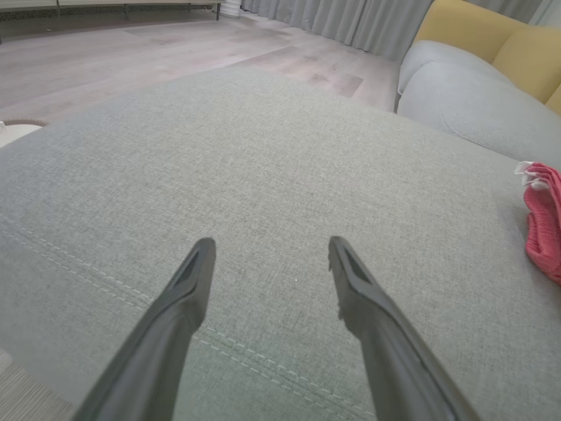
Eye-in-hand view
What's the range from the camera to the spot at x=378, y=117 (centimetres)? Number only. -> 42.3
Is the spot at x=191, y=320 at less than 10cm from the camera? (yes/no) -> yes
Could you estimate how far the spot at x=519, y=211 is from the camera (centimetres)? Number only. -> 29.1
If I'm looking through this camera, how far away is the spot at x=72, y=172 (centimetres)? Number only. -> 21.9
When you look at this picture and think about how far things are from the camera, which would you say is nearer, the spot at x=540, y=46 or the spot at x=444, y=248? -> spot at x=444, y=248
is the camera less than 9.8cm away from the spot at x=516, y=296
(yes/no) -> no
